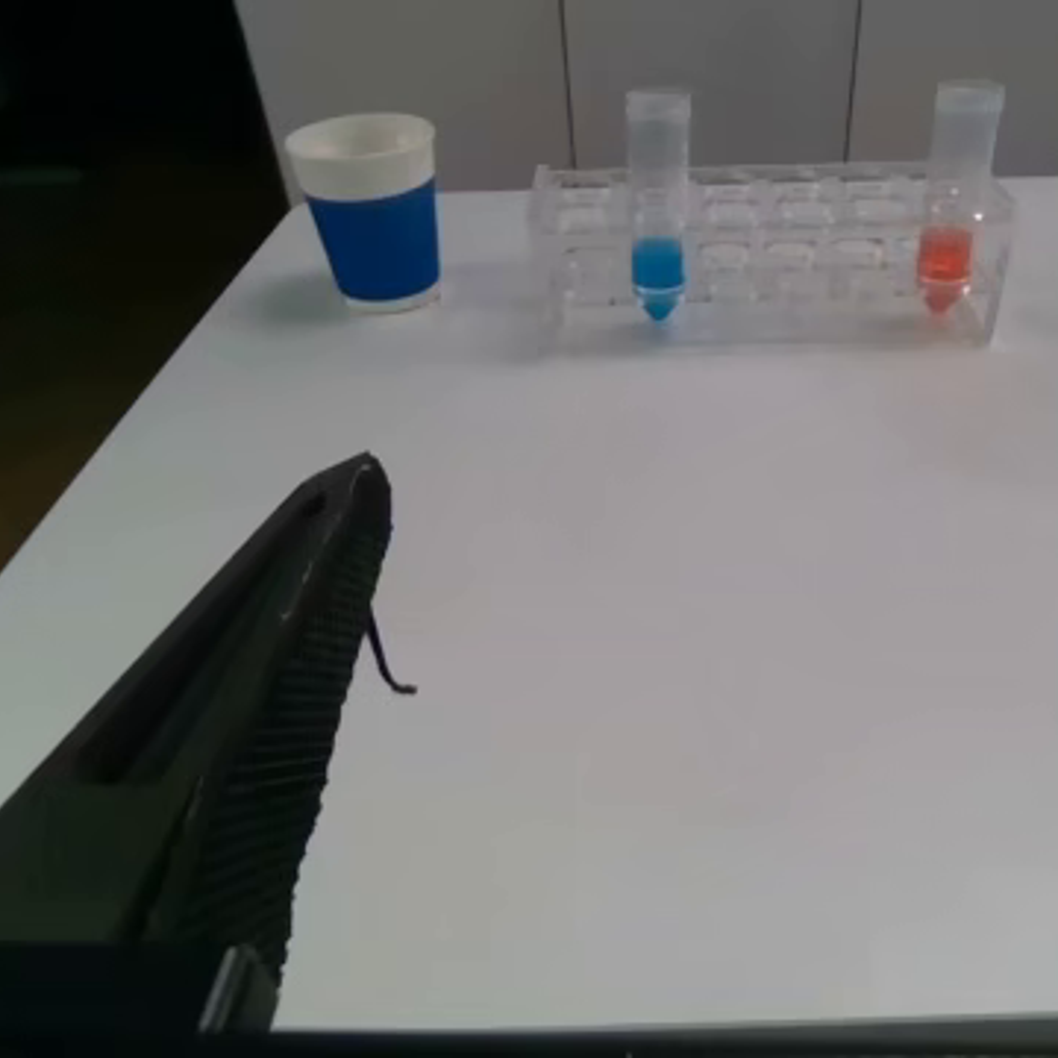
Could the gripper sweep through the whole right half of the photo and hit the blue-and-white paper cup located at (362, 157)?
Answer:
no
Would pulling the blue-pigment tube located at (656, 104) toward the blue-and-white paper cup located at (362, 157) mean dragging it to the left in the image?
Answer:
yes
